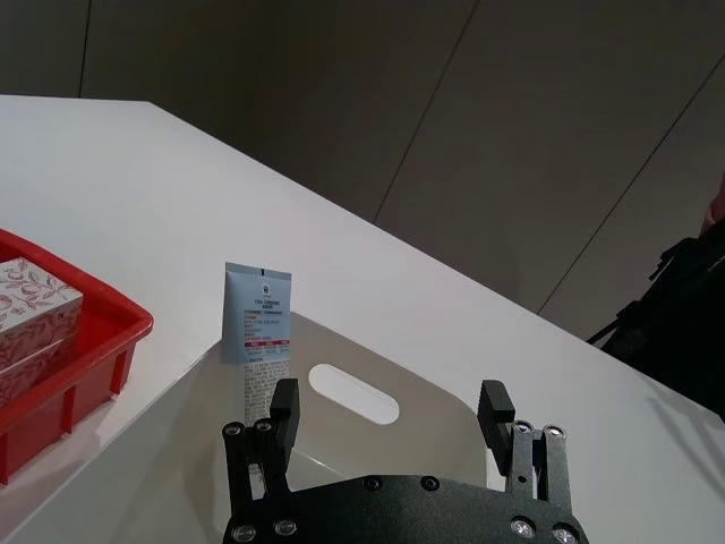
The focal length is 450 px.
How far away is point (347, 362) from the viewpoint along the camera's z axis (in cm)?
36.7

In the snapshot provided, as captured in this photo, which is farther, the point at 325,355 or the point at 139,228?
the point at 139,228

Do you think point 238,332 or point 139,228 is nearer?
point 238,332

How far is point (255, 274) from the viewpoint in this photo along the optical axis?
324mm

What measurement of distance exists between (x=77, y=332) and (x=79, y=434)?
3.03 inches

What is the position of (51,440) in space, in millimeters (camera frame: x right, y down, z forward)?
(-216, 115, 304)

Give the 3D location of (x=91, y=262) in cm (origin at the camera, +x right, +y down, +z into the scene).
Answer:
(-31.5, -1.4, 50.8)

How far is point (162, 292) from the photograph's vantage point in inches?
20.28

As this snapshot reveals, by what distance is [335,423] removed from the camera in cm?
39.0

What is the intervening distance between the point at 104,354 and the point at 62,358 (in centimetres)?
6.7

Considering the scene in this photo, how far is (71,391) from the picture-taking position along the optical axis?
0.293m

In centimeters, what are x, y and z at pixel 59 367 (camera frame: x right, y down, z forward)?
(-23.5, 7.2, 34.0)

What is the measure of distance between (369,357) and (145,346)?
23.5cm

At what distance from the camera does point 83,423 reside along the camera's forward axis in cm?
33.0

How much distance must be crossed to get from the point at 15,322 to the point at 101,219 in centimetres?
33.2

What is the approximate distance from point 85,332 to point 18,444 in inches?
4.18

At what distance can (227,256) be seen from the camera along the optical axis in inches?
24.87

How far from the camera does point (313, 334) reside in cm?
36.7

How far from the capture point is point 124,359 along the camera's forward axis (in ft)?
1.119

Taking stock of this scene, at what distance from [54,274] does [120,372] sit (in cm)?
9.3
